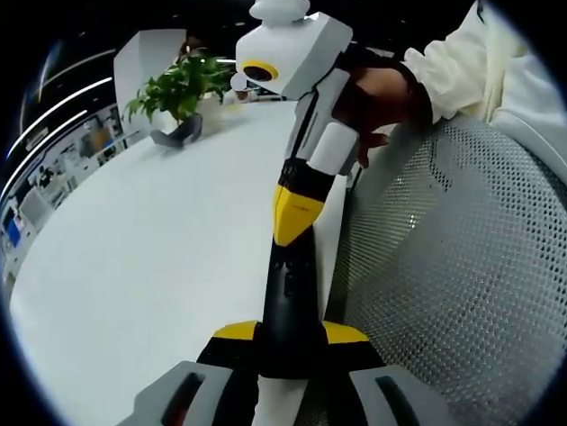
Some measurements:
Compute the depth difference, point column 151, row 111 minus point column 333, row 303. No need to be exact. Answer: Approx. 0.35 metres.
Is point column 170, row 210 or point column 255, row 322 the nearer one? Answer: Point column 255, row 322.
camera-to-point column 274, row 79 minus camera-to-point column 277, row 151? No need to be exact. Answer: Approx. -0.25 metres.
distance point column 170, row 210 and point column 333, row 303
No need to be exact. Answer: Approx. 0.24 metres.
